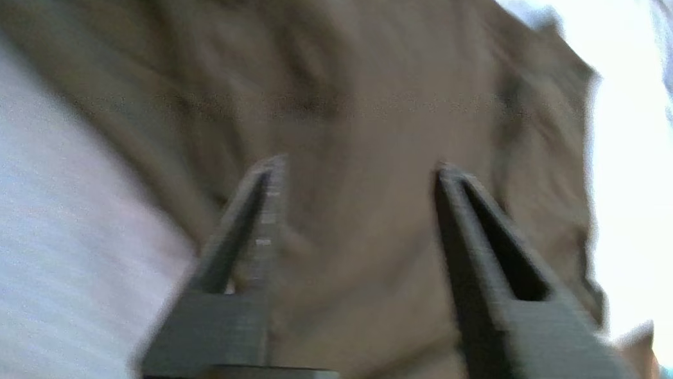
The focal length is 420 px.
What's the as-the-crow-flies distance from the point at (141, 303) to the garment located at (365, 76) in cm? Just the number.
18.9
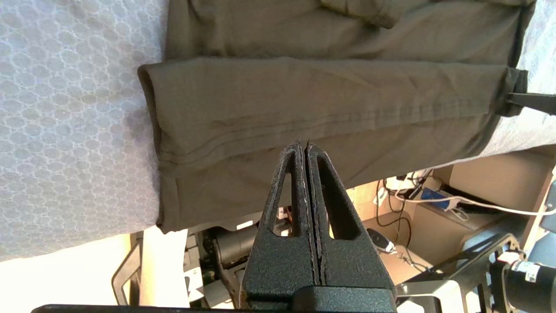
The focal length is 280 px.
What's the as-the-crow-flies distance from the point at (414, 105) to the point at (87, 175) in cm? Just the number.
30.2
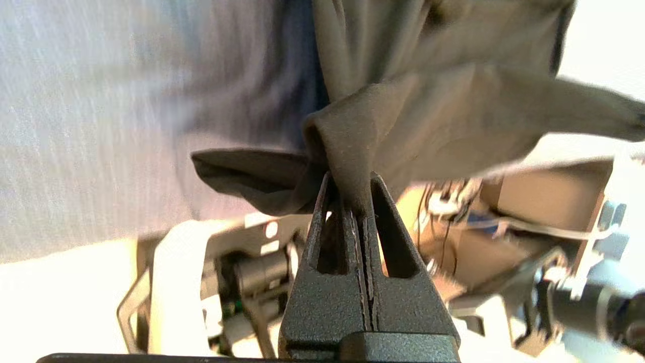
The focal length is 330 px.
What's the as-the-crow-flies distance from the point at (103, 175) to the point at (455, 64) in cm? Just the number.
31.2
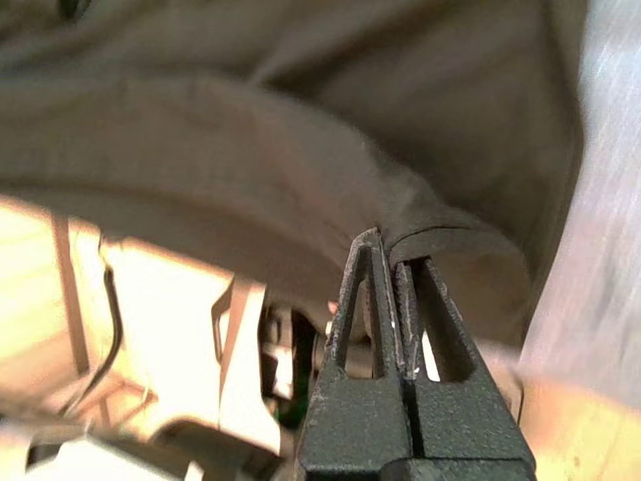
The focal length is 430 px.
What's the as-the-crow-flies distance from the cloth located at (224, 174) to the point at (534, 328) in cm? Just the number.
19.4
